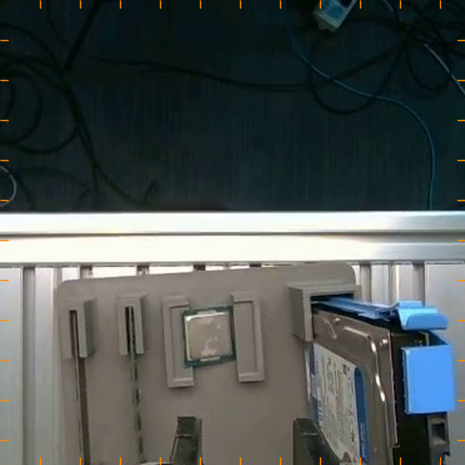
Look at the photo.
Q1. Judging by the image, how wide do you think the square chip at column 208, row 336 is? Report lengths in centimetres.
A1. approx. 3.2 cm

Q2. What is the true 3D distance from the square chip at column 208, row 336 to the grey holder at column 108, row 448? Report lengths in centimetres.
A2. approx. 10.3 cm

